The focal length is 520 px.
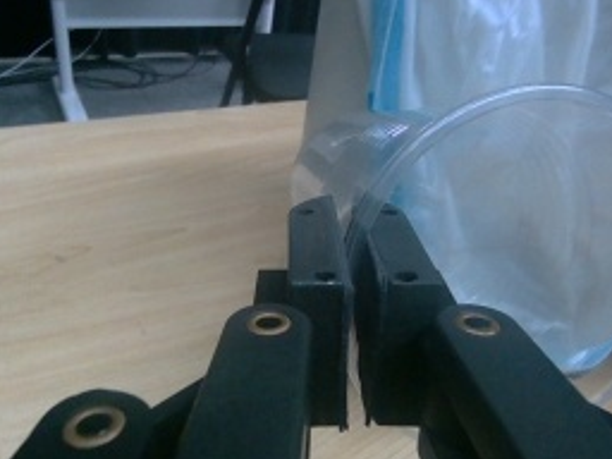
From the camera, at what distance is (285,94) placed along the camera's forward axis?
1.017m

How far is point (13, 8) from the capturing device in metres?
1.810

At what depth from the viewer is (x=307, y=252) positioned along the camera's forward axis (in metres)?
0.091

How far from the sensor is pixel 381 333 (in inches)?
3.21

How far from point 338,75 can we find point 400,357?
0.532 ft

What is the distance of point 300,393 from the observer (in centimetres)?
6.0

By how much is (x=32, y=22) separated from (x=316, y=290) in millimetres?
2182

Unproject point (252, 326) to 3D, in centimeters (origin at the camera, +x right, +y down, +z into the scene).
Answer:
(-0.8, 1.4, 7.3)

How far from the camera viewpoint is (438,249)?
0.204 metres

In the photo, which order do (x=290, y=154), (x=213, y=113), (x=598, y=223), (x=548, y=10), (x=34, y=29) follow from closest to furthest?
(x=548, y=10) < (x=598, y=223) < (x=290, y=154) < (x=213, y=113) < (x=34, y=29)

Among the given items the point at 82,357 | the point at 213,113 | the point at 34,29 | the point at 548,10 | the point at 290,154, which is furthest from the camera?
the point at 34,29

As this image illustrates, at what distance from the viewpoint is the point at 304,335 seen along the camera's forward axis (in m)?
0.071

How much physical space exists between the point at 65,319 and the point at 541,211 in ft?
0.892

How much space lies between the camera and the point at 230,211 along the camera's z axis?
0.430 meters

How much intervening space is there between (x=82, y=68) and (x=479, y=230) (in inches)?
86.21

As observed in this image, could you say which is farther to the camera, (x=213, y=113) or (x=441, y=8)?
(x=213, y=113)

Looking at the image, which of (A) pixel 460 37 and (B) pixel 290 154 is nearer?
(A) pixel 460 37

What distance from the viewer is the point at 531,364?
65 mm

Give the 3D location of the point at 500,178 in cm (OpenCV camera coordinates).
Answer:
(7.3, -1.9, 19.7)

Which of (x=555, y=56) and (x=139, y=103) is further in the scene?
(x=139, y=103)

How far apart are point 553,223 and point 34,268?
313mm

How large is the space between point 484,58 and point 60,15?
178.9 cm

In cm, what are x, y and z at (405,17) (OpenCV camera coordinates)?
(3.3, -7.1, 17.5)
